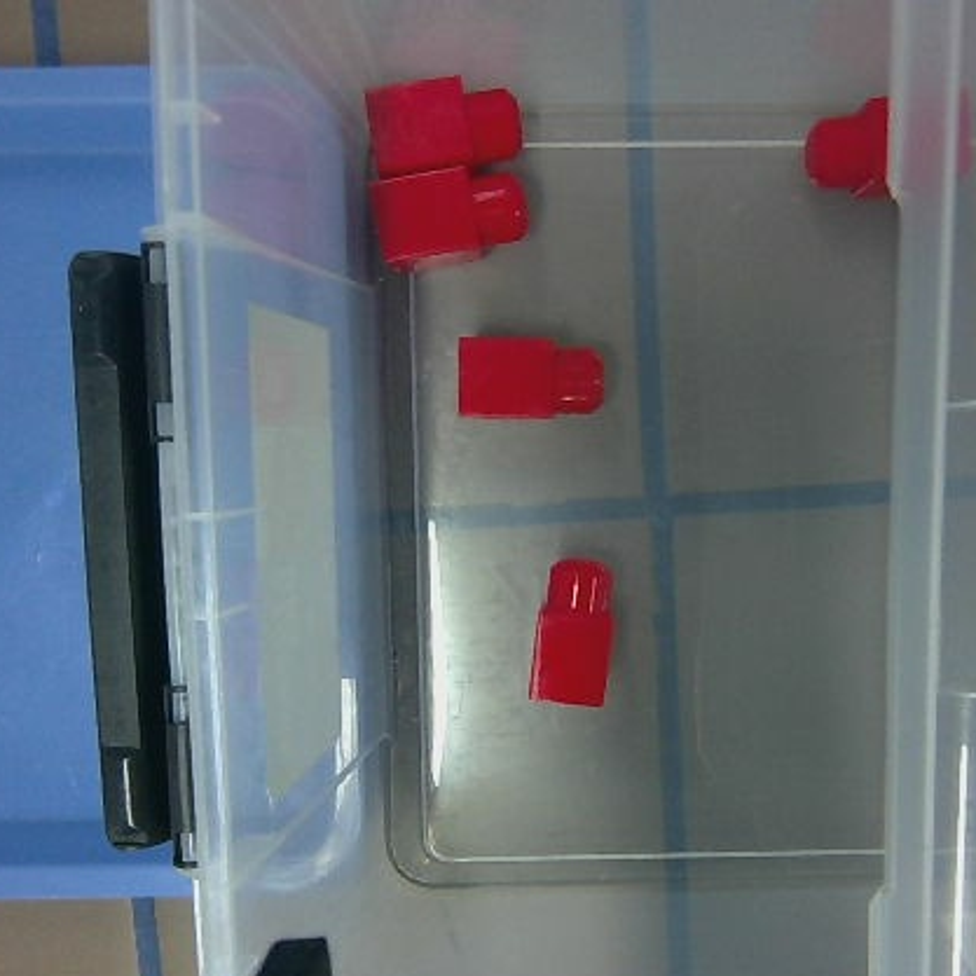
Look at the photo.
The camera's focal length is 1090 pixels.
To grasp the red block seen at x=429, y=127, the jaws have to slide left.
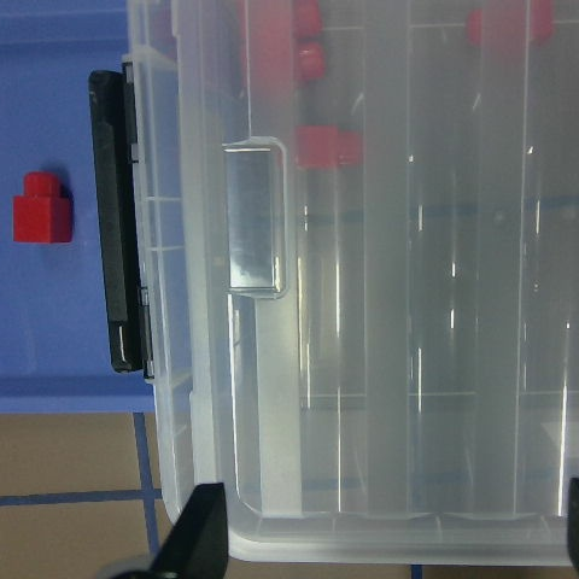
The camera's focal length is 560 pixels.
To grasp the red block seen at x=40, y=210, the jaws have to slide left.
